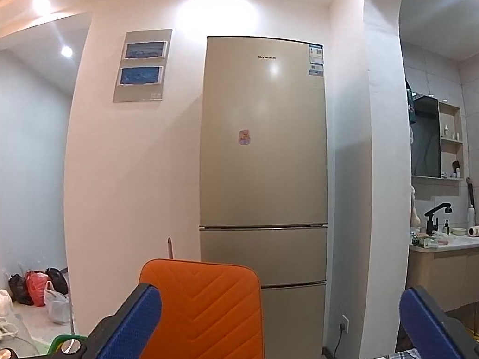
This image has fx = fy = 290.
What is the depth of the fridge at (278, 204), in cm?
116.0
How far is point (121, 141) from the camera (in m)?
1.445
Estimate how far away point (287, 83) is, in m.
1.118
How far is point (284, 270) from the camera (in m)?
1.128
